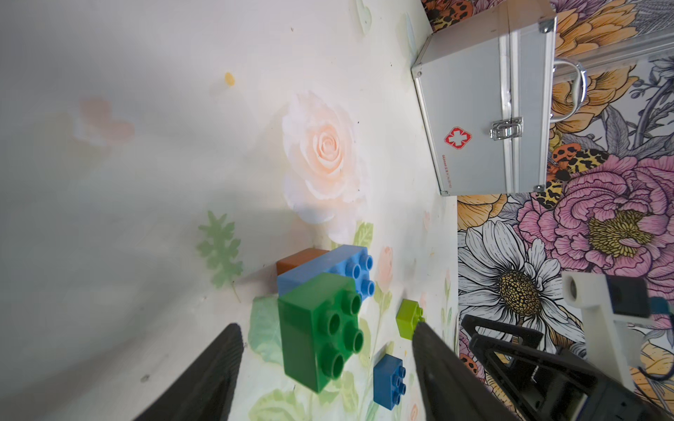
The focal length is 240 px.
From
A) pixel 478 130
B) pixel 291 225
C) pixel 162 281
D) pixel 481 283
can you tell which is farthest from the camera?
pixel 481 283

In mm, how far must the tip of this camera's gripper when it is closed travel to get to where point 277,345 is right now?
67

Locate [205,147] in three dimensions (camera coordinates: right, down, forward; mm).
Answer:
(-60, -26, 115)

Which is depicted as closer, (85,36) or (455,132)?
(85,36)

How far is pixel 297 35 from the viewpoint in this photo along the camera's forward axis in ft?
0.554

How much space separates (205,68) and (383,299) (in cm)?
25.1

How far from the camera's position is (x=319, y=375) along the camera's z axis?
9.5cm

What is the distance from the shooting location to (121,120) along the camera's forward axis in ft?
0.295

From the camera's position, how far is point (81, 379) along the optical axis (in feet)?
0.262

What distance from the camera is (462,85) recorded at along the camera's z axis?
346mm

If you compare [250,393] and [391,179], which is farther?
[391,179]

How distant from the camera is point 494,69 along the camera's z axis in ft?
1.044

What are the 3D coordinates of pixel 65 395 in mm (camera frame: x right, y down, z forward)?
(-86, 58, 77)

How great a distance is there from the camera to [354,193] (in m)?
0.222

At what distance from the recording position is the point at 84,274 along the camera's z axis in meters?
0.081

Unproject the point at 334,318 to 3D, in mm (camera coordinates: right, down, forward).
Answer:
(2, 47, 103)

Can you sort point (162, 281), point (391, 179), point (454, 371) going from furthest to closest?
point (391, 179)
point (162, 281)
point (454, 371)

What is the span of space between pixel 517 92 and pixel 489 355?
1.034 feet

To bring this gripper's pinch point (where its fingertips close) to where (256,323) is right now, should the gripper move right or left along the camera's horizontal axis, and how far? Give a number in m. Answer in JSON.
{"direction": "left", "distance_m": 0.042}

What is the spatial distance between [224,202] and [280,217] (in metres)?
0.038

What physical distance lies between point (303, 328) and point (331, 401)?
134 mm

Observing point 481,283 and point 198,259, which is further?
point 481,283

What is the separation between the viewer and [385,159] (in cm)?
28.0

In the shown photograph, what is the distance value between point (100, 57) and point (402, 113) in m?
0.315

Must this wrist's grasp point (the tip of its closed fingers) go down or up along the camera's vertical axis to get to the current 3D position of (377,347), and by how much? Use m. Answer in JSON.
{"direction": "down", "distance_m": 0.092}

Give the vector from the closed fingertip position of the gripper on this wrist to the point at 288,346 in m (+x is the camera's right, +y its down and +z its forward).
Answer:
(-0.018, 0.007, 0.006)

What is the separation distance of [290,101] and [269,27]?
0.042 meters
